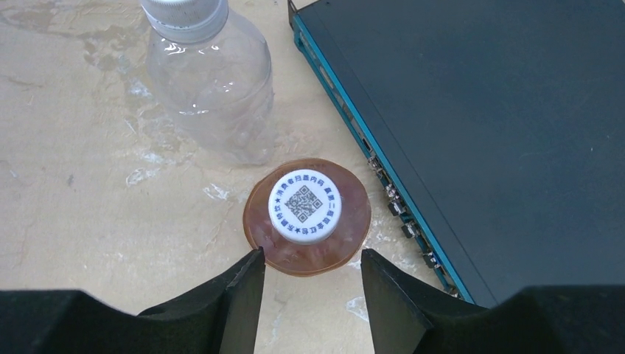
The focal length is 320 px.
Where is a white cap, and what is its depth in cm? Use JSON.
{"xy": [304, 197], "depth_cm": 13.7}
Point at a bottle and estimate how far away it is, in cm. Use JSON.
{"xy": [209, 58], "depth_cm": 14.1}
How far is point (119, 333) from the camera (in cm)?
3.8
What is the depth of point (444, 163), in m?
0.275
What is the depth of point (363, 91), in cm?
28.3
